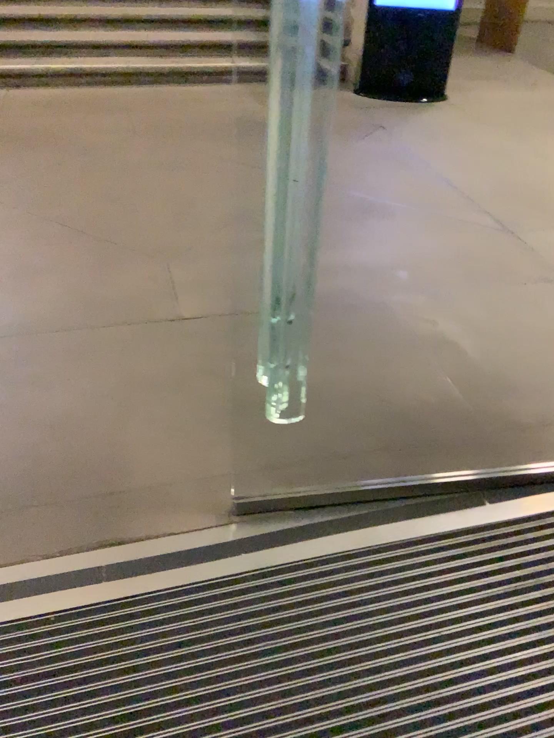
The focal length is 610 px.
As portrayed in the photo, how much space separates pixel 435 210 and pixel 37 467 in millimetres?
2569

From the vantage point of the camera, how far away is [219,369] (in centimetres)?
221

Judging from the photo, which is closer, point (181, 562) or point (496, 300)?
point (181, 562)

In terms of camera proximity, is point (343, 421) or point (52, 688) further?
point (343, 421)

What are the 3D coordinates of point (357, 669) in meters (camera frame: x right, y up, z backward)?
(0.18, -0.69, -1.37)

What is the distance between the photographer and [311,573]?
1.55 meters

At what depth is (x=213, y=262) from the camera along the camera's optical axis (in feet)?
9.26

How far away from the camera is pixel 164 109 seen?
4.73 m

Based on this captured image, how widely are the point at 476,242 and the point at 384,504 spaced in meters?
1.86

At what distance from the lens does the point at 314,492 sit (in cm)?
175

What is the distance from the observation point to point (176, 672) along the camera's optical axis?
4.42 feet

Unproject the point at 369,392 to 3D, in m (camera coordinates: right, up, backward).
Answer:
(0.33, -0.11, -2.14)

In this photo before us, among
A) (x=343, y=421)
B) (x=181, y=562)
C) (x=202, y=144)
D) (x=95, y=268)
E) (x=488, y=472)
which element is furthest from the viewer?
(x=202, y=144)

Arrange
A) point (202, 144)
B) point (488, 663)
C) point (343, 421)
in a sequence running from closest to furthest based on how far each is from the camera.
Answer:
point (488, 663) < point (343, 421) < point (202, 144)

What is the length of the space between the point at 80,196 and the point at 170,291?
1.14m

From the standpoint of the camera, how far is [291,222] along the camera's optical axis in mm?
1254

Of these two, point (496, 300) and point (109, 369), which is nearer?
point (109, 369)

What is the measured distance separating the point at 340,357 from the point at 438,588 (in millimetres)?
969

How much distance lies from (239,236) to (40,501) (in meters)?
1.77

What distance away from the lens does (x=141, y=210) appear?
10.6 feet

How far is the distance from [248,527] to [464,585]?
1.89 ft

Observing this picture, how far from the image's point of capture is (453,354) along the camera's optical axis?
2348mm

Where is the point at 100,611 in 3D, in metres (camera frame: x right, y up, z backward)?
(-0.41, -0.59, -1.43)
